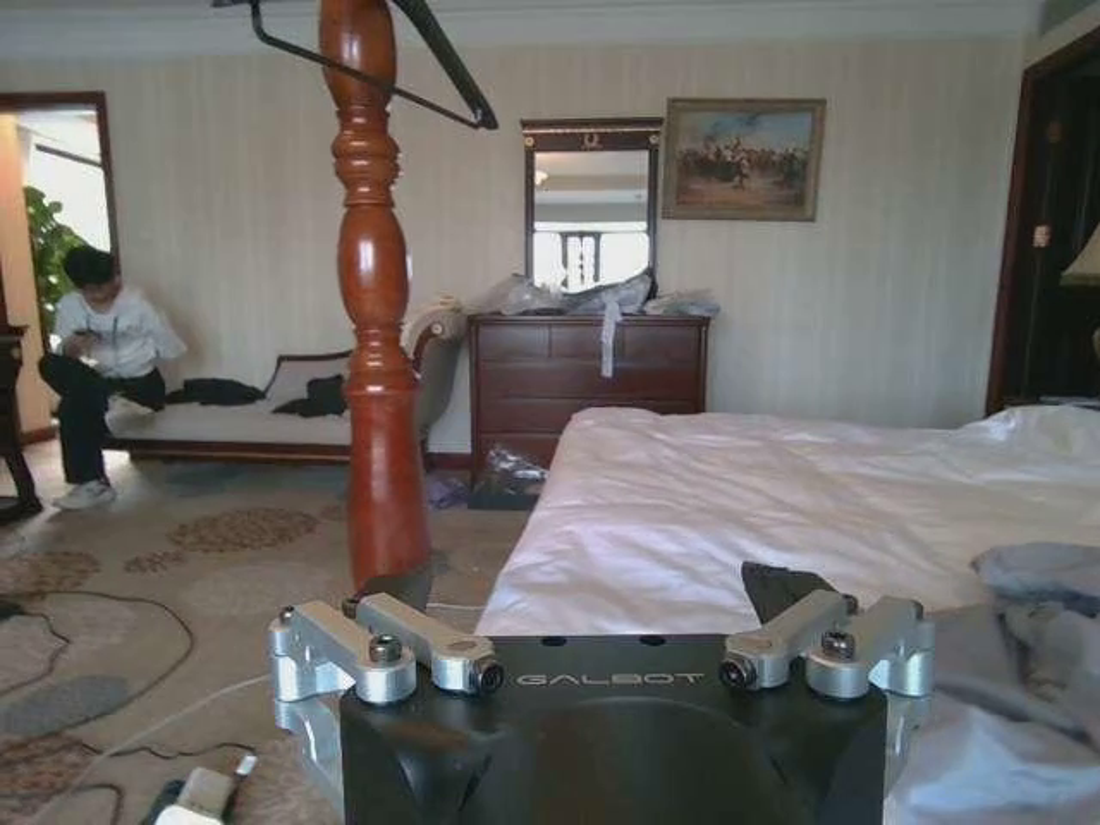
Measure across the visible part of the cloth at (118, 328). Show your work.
True size ≈ 38.5 cm
Endpoints: (87, 358), (149, 300)
Size in pixels = √((149 − 87)² + (358 − 300)²) = 85 px
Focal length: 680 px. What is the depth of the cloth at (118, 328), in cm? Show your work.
Depth = focal length × true size / size in pixels = 680 × 38.5 / 85 = 308.0 cm
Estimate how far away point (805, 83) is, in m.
3.512
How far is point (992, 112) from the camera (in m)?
3.459
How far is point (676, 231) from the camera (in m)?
3.679
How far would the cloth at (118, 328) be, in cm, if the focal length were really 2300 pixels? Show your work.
Depth = focal length × true size / size in pixels = 2300 × 38.5 / 85 = 1041.8 cm
